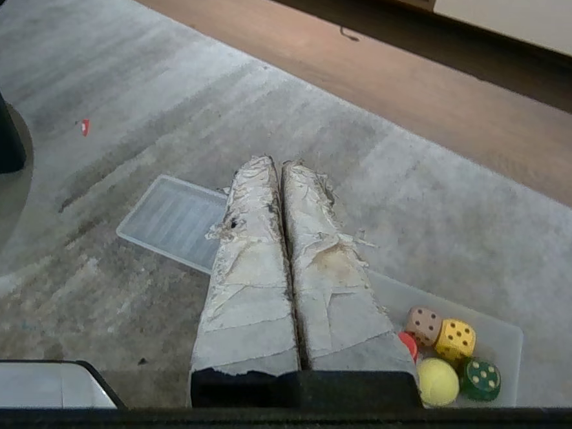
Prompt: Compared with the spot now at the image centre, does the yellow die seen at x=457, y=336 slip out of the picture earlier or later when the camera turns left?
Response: earlier

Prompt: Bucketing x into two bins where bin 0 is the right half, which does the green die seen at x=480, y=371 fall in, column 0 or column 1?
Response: column 0

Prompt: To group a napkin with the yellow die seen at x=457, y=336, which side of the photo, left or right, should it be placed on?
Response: right

